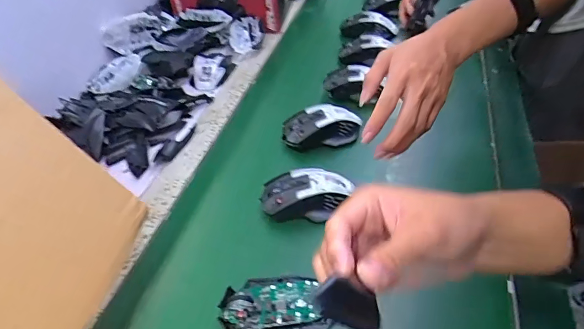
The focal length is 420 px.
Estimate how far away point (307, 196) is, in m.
0.503
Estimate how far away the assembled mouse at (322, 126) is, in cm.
61.7
